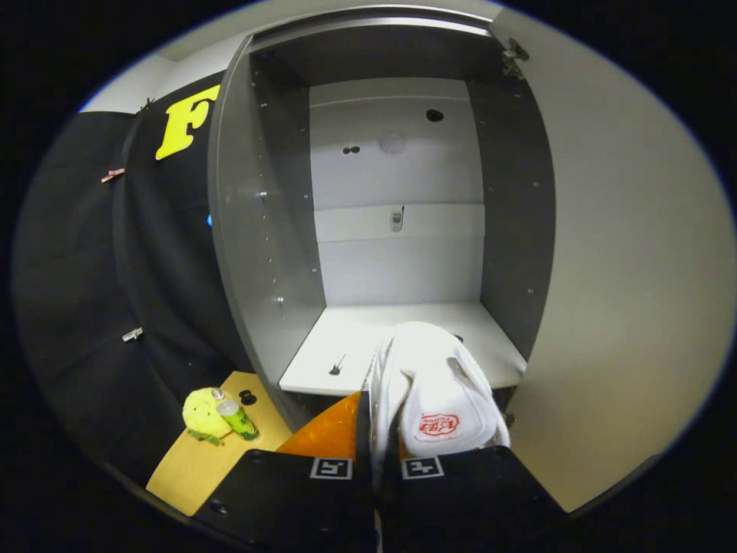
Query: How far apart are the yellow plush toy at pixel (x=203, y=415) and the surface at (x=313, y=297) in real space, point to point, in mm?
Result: 454
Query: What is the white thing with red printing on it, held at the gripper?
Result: It looks like a piece of white cloth or a soft bag with a red printed logo.
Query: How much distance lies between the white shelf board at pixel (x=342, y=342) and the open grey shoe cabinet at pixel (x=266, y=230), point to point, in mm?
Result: 234
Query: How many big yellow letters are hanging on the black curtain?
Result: Just one
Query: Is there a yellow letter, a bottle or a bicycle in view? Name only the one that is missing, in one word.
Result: Bicycle
